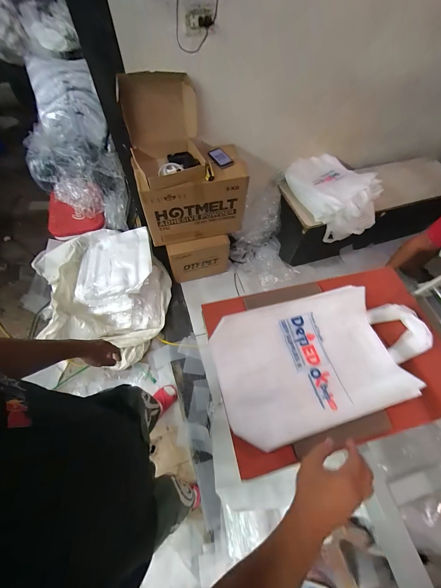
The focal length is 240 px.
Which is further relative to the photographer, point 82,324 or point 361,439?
point 82,324

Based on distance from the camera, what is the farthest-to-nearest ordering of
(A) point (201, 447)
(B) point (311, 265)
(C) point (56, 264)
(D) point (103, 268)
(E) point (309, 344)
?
(B) point (311, 265)
(C) point (56, 264)
(D) point (103, 268)
(A) point (201, 447)
(E) point (309, 344)

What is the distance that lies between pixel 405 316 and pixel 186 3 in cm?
123.8

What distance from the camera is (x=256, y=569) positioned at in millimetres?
319

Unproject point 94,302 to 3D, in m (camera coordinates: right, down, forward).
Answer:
(-0.706, 0.048, 1.335)

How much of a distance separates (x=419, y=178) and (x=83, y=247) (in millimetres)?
2273

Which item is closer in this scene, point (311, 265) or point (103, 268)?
point (103, 268)

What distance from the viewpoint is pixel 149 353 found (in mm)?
1467

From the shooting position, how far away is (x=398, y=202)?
5.114 feet

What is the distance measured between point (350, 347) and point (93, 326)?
1.244 meters

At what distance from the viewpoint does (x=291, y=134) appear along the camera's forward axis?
1.506 metres

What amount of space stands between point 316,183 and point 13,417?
158.3cm

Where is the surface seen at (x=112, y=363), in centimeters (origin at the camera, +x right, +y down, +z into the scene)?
(-32.1, 20.4, 70.5)

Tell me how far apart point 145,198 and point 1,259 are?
128.9 cm

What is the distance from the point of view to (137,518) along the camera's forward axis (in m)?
0.418

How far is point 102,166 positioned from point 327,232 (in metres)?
1.470

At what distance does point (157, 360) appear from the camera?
145.7 centimetres

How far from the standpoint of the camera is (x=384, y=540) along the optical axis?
0.699m

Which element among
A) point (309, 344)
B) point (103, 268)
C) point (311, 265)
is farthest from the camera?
point (311, 265)

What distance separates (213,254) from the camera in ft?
4.930

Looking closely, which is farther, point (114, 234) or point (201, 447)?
point (114, 234)

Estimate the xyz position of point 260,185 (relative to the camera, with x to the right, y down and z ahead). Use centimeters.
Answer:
(26.2, -71.7, 158.0)

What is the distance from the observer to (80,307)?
1332 mm
